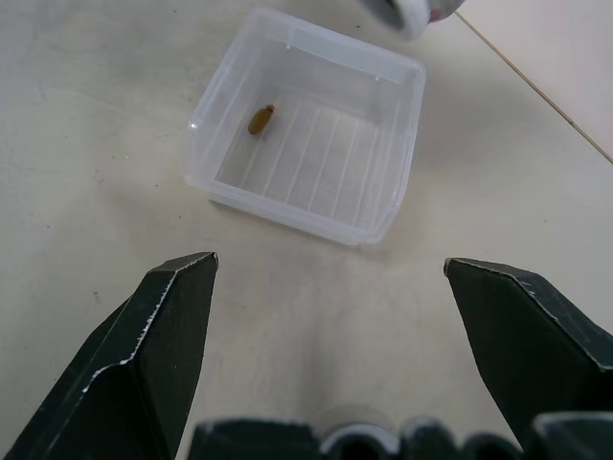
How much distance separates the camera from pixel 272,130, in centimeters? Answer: 22.9 cm
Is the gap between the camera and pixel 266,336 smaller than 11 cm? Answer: No
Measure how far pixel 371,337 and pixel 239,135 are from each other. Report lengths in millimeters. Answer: 132 mm
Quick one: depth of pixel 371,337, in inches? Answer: 7.2 in
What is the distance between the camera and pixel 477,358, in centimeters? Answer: 8.9 cm
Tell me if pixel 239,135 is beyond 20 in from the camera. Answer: No
